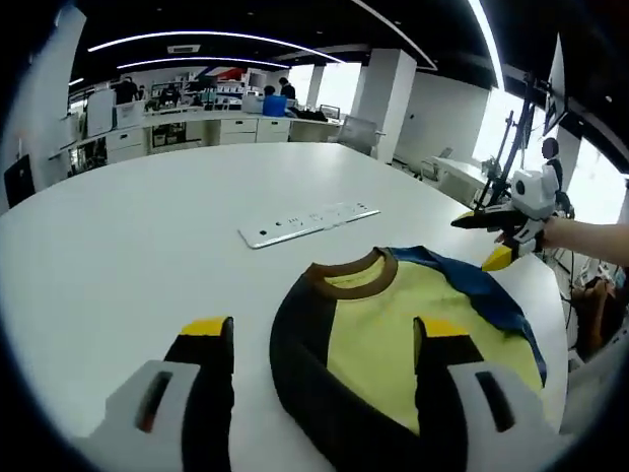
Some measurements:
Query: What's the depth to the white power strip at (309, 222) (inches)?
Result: 14.3 in
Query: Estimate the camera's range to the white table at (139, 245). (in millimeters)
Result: 236 mm
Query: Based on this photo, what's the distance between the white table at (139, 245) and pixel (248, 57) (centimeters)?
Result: 748.5 cm
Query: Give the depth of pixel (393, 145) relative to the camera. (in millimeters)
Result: 4173 mm
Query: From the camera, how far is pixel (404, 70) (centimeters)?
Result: 311.8 cm
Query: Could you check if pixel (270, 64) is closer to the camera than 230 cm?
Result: no
